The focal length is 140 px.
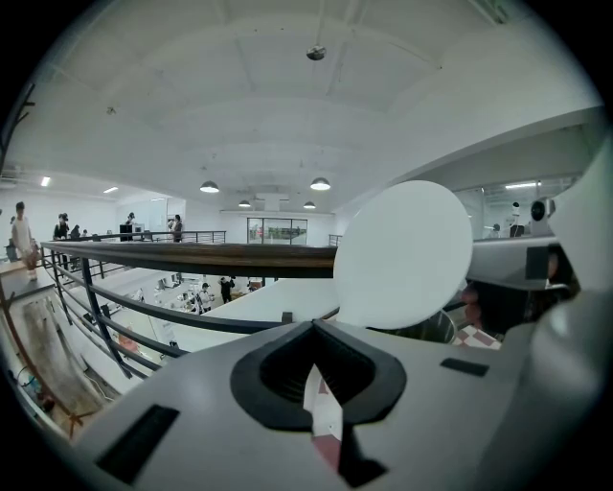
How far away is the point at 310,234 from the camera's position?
6.260m

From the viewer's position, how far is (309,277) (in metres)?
0.340

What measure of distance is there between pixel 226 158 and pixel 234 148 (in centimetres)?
52.6

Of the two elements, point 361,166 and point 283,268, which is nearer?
point 283,268

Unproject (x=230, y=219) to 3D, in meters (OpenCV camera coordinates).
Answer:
(-3.334, -1.253, 5.665)

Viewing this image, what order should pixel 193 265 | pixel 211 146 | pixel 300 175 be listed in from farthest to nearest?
pixel 300 175 → pixel 211 146 → pixel 193 265

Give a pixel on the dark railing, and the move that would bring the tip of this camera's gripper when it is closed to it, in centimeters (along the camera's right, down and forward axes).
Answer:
(191, 256), offset (-29.6, -3.4, 18.8)

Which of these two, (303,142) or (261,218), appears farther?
(261,218)

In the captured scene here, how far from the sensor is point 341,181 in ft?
15.132

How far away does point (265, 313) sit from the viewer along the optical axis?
6.160ft

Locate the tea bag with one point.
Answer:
[324, 412]

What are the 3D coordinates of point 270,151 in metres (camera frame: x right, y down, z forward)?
(-1.014, -2.603, 3.369)

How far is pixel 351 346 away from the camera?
0.066 metres

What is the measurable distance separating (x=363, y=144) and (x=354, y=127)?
1.862 ft

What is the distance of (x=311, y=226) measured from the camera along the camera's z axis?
6.288 meters

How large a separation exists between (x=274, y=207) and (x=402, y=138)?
4.856 metres

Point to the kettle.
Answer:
[437, 328]

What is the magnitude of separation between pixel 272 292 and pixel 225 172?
14.348 ft

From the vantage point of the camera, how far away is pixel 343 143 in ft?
9.861

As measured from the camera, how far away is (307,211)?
6351mm
